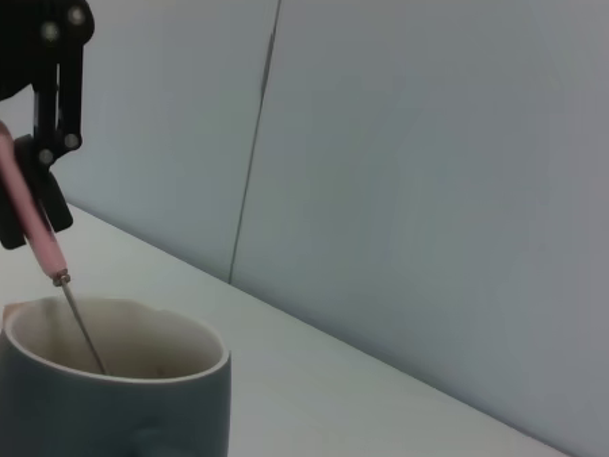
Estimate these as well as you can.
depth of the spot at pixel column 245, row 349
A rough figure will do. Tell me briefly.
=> Roughly 21 inches from the viewpoint.
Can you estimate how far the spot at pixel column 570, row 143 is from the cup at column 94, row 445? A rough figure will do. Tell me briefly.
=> Estimated: 13 inches.
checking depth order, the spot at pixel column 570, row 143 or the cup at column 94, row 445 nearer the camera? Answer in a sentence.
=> The cup at column 94, row 445 is nearer the lens.
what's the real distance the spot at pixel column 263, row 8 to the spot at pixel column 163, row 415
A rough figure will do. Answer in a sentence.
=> I'd say 17 inches.
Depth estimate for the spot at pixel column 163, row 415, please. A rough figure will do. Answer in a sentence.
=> I'd estimate 10 inches.
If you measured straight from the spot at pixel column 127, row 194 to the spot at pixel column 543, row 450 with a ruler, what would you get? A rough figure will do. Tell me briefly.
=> 17 inches or so.
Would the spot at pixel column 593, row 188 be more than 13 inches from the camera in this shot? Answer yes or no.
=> Yes
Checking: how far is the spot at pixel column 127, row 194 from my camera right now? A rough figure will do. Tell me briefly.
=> Close to 30 inches.
